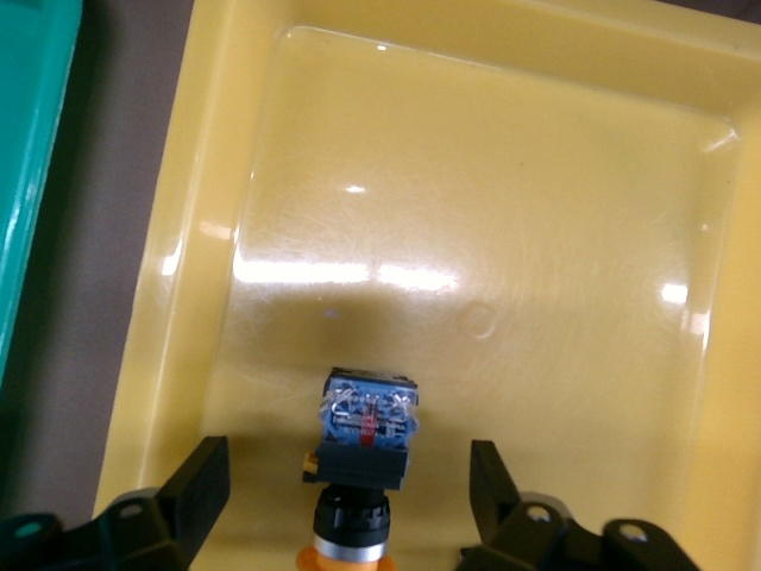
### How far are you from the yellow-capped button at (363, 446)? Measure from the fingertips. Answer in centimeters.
The yellow-capped button at (363, 446) is 0.5 cm away.

